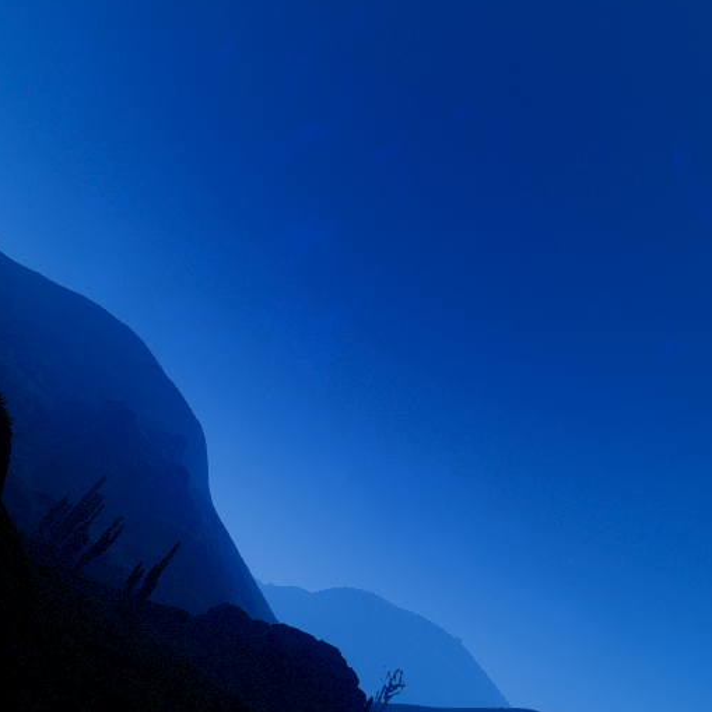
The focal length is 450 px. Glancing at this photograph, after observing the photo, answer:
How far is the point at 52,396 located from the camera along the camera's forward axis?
253ft

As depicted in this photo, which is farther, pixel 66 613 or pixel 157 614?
pixel 157 614

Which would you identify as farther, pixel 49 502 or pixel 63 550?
pixel 49 502

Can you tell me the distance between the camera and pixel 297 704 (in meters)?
29.5

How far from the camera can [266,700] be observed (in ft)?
88.7

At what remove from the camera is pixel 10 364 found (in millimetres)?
71880

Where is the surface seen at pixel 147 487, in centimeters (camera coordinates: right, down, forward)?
(-3209, 1996, 7067)

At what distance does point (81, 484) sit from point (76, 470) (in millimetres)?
2514

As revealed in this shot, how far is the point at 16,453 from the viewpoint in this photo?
2234 inches

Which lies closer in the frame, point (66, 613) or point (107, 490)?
point (66, 613)

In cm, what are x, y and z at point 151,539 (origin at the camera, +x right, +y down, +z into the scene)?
(-2746, 2437, 6229)

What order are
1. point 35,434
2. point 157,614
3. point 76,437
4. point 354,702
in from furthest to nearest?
point 76,437 → point 35,434 → point 354,702 → point 157,614

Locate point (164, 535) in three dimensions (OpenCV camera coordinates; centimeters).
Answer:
(-2643, 2443, 6387)

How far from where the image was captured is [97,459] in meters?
66.9

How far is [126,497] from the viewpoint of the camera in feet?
216

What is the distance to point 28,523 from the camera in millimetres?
40487

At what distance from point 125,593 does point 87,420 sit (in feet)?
196

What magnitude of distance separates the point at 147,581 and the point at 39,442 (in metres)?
51.5

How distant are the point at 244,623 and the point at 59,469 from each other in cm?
4040

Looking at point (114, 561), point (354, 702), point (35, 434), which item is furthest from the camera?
point (35, 434)

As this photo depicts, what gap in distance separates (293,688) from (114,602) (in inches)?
496

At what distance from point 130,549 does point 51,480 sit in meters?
13.3

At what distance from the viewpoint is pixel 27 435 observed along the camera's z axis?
203ft
